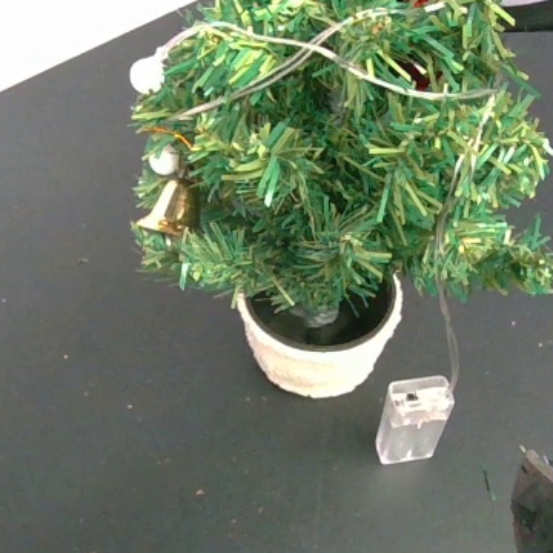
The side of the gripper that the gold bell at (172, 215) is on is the left.
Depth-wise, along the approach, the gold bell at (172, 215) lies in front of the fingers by 8 in.
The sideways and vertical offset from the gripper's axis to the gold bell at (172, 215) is 1 in left and 1 in down.
